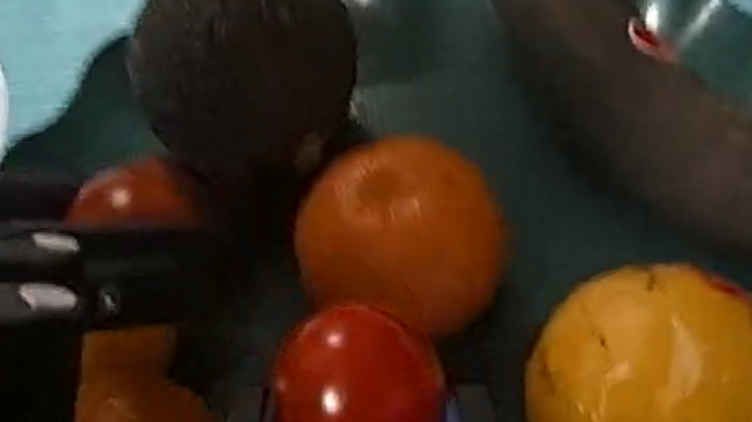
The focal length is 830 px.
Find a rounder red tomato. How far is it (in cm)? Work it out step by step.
Location: (357, 385)
Endpoints: (272, 393), (444, 393)
Span in the image = 444 - 272 = 172 px
Physical span ≈ 2.5 cm
Distance from the camera = focal length * physical span / span in the image = 830 * 2.5 / 172 = 12.1 cm
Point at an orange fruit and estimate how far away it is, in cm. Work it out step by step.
Location: (402, 226)
Endpoints: (302, 202), (504, 258)
Span in the image = sqrt((504 - 302)^2 + (258 - 202)^2) = 210 px
Physical span ≈ 4.5 cm
Distance from the camera = focal length * physical span / span in the image = 830 * 4.5 / 210 = 17.8 cm
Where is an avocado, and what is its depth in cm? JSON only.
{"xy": [245, 39], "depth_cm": 18.9}
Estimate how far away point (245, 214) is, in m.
0.215
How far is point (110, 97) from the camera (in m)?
0.241
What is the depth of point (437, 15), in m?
0.242
